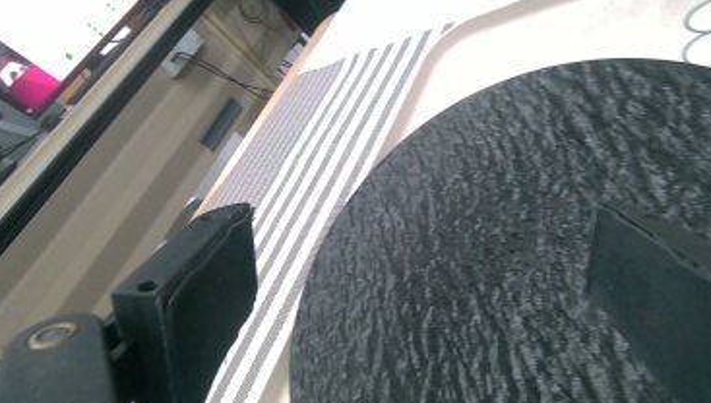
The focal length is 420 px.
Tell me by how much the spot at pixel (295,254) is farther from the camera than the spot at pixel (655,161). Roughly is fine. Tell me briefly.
It's 6 inches farther away.
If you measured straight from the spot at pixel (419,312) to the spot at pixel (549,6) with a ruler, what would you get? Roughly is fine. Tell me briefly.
Looks like 8 inches.
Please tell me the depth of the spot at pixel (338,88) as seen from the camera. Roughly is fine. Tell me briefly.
Depth: 16 inches.
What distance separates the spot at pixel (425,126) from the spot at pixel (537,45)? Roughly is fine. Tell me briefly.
Around 4 inches, point to point.
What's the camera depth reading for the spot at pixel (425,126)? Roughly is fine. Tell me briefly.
I'd estimate 9 inches.
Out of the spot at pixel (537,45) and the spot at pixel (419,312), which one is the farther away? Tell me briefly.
That would be the spot at pixel (537,45).
